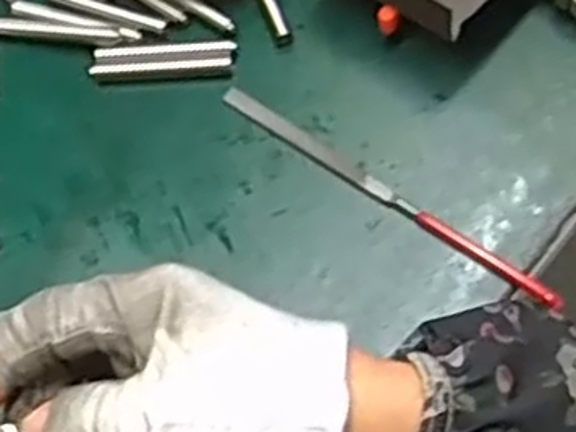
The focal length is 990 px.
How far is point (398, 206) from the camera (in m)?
0.385
